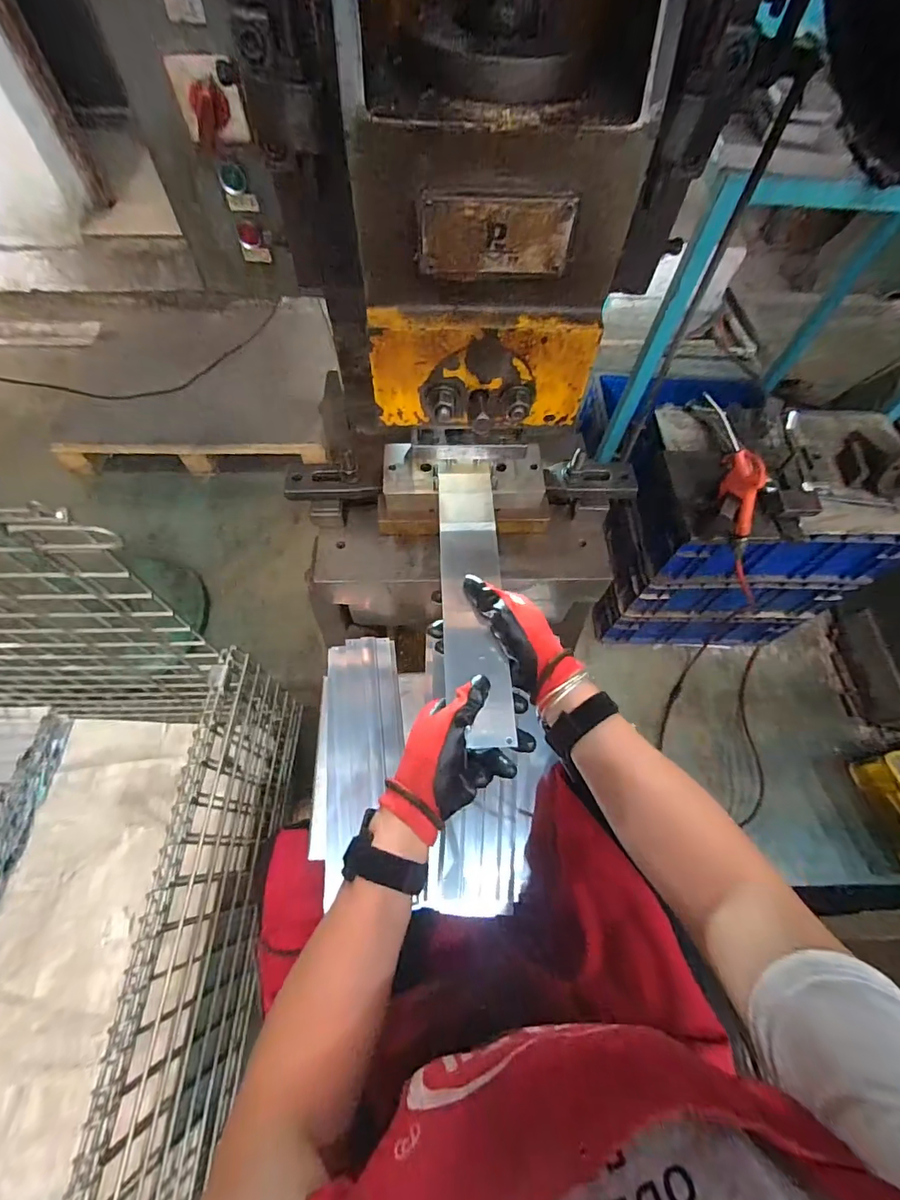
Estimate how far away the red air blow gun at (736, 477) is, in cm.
72.4
